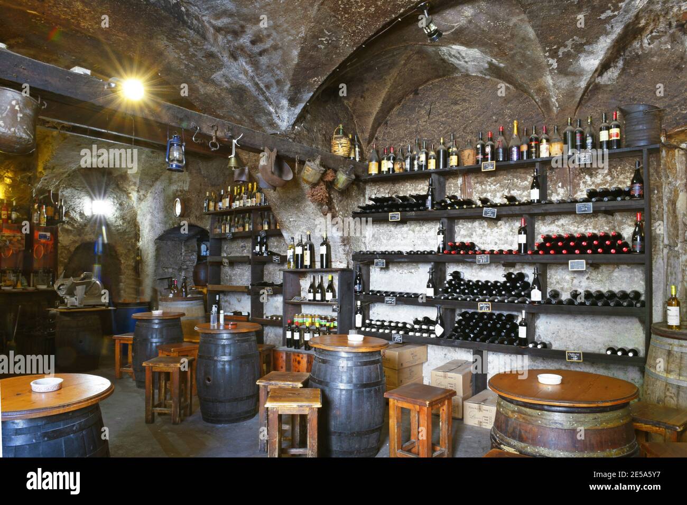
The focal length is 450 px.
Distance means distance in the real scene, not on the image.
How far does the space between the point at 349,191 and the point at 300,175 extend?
0.76m

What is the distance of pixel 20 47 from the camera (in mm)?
4508

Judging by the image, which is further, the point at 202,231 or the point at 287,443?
the point at 202,231

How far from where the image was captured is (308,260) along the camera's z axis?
18.3 feet

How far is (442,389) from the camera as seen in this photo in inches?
131

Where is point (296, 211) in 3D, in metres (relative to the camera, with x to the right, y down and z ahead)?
(-0.56, -0.49, 5.39)

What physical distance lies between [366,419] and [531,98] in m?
3.66

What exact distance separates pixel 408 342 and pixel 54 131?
652cm

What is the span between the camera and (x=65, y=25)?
11.5 ft

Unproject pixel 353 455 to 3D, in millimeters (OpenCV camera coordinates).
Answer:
(70, 1455, 3234)

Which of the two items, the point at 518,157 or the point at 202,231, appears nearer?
the point at 518,157

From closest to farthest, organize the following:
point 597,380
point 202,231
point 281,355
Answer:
point 597,380 → point 281,355 → point 202,231

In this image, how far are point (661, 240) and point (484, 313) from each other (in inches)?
68.0

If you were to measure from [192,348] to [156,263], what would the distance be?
468 centimetres

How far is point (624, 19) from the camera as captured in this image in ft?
12.2

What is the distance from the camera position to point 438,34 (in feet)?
13.2

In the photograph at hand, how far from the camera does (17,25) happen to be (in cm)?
411

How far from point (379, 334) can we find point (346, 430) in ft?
6.52

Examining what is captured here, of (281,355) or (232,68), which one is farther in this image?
(281,355)

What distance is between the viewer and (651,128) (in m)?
3.93

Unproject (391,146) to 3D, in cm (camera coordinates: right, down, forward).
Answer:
(61, -134, 569)

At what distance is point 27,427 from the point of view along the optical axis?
6.74ft
